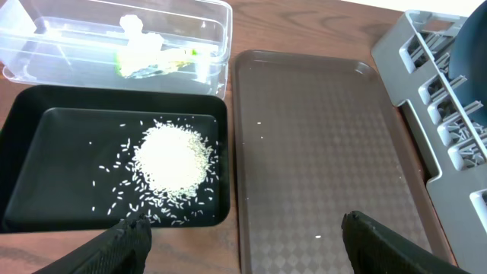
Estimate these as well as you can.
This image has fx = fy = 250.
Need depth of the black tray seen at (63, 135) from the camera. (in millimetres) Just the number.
335
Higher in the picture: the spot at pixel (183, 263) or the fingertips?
the fingertips
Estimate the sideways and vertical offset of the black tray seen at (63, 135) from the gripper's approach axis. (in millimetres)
left: 249 / down: 73
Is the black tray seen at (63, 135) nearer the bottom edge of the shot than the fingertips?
no
